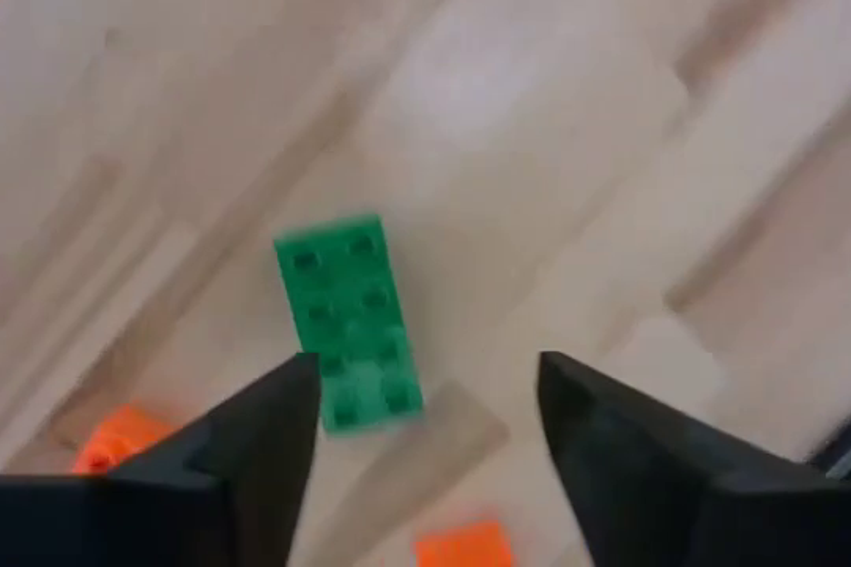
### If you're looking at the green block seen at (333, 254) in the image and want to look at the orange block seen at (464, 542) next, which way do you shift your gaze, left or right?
right

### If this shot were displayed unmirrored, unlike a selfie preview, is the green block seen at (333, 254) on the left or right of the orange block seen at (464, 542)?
left

